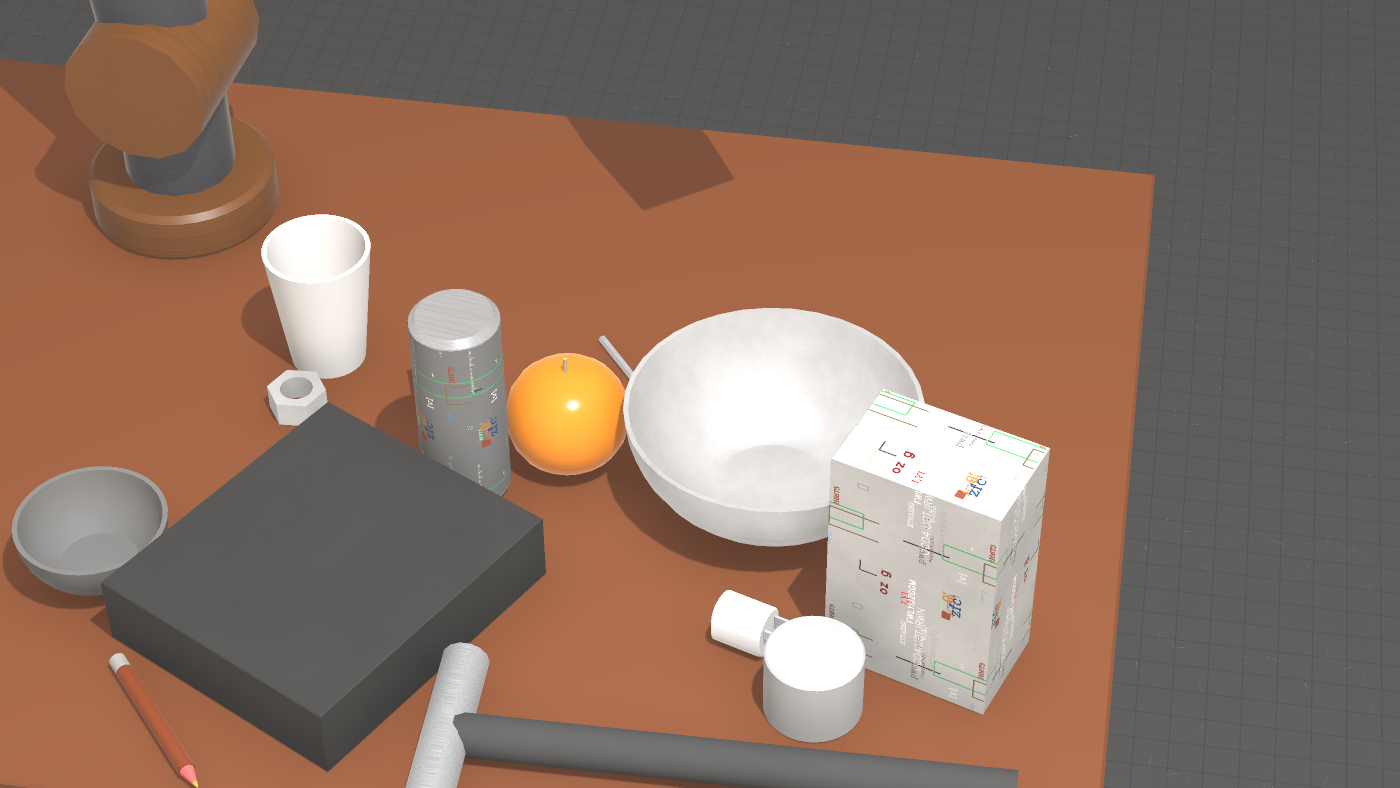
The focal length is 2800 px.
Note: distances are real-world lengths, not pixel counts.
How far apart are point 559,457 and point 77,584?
28.8 cm

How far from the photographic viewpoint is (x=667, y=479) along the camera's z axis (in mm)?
1596

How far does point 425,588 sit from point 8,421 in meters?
0.337

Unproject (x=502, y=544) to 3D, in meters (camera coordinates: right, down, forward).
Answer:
(-0.112, 0.085, 1.590)

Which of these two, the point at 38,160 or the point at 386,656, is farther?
the point at 38,160

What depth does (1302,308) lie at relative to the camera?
290.8cm

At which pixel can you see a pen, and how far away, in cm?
(153,718), 154.3 cm

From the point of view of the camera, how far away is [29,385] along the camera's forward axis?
5.774ft

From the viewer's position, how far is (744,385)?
1720 millimetres

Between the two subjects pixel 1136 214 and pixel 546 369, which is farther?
pixel 1136 214

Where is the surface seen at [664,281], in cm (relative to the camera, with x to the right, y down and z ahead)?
(-2.3, -7.4, 183.2)

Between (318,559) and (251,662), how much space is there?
0.273 feet

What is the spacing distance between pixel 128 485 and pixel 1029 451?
53.7 centimetres

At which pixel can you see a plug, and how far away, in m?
[744, 622], 1.570 m

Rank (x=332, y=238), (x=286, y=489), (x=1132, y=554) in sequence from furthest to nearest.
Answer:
(x=1132, y=554) → (x=332, y=238) → (x=286, y=489)

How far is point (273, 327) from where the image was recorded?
70.87 inches

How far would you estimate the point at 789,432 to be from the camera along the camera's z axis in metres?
1.715

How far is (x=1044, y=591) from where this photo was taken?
1.624 metres

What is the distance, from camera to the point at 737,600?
5.178 ft
